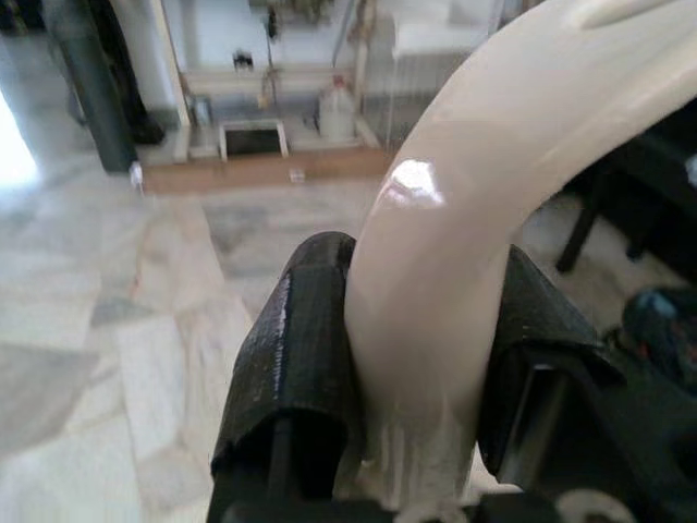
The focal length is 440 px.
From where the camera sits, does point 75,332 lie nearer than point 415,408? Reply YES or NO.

NO

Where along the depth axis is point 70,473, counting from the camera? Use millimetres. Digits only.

787

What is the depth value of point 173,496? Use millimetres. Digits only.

765

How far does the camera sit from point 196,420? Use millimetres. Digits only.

866

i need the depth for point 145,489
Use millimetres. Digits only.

771

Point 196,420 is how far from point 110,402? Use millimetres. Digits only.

183

